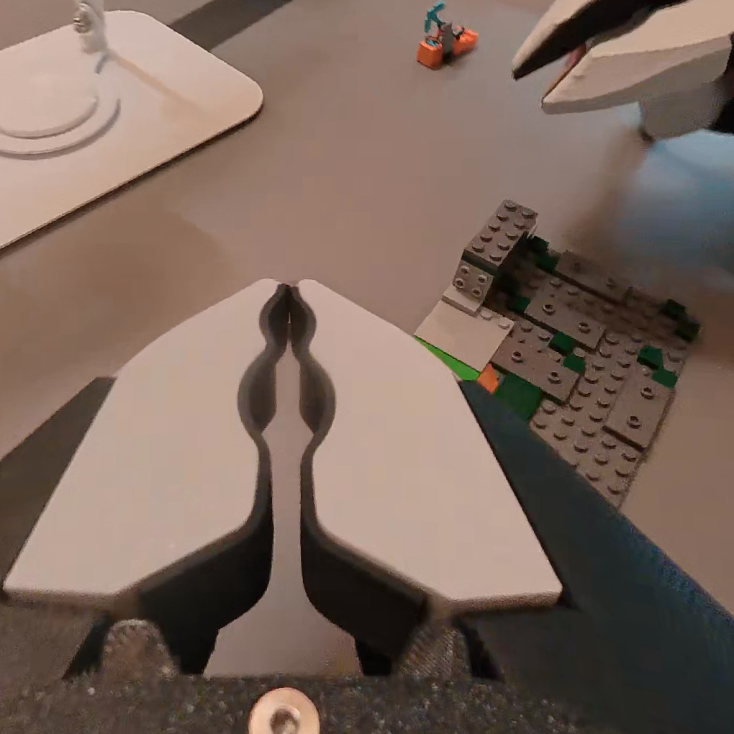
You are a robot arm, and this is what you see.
measured depth of the spot at pixel (634, 531): 7.9 cm.
depth of the spot at pixel (347, 504): 7.6 cm.
depth at the stand at (165, 84): 33.7 cm.
the matte grey table at (351, 160)-the spot at pixel (667, 620) closer to camera: The spot at pixel (667, 620).
farther from viewpoint the spot at pixel (491, 318) vs the spot at pixel (568, 90): The spot at pixel (491, 318).
